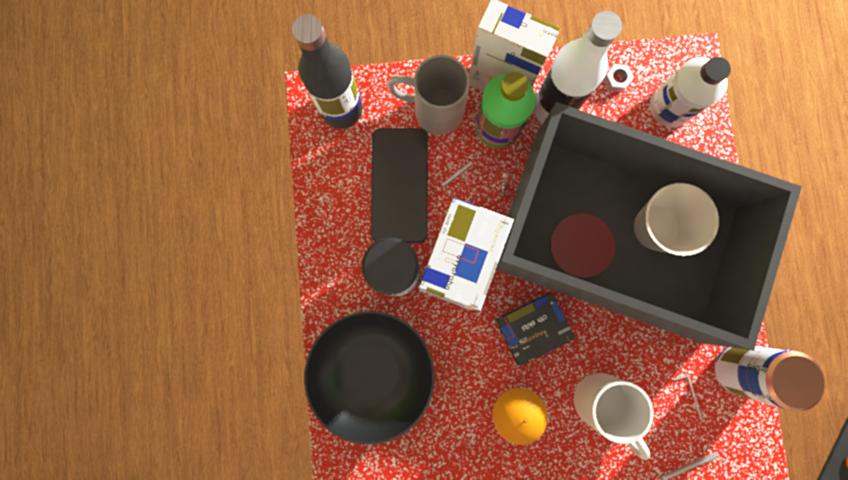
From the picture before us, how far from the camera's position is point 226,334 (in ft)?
5.419

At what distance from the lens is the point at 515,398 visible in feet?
2.284

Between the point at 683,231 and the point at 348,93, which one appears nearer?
the point at 348,93

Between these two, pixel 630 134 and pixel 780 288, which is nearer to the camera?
pixel 630 134

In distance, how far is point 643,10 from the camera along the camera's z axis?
176.0 centimetres

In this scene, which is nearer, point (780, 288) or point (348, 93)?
point (348, 93)

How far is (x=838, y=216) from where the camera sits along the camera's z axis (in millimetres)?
1685

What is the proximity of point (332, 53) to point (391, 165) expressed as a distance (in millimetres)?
195

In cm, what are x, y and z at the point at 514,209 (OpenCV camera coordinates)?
(11.4, -3.8, 71.3)

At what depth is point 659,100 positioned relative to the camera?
76.0 centimetres

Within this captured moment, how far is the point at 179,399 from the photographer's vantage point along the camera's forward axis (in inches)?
64.23

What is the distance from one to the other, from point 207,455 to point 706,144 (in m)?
1.504

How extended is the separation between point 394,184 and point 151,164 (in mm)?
1231

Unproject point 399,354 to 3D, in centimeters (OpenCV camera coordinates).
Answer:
(-3.2, 15.2, 75.0)

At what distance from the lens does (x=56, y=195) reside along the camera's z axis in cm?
170.0

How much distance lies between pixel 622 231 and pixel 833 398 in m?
1.331

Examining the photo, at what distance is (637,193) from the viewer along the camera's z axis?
2.544 feet
